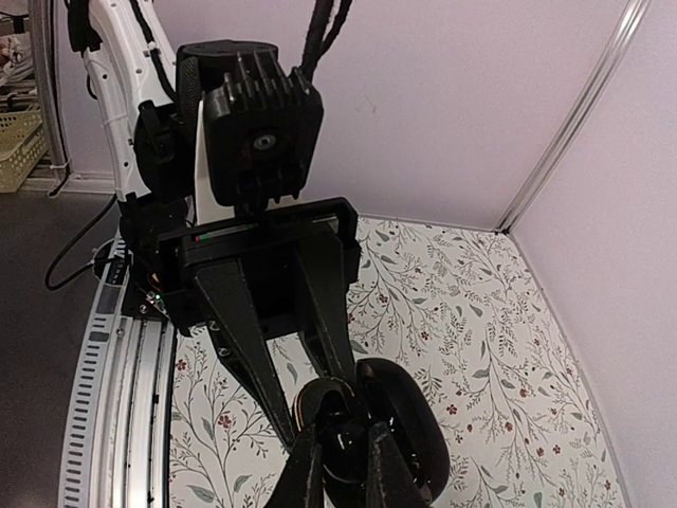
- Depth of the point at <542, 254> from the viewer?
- 739 millimetres
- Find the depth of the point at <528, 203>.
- 790 millimetres
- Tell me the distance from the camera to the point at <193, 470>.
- 331 millimetres
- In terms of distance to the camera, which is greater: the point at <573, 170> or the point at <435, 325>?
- the point at <573, 170>
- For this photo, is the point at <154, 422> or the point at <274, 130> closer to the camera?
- the point at <274, 130>
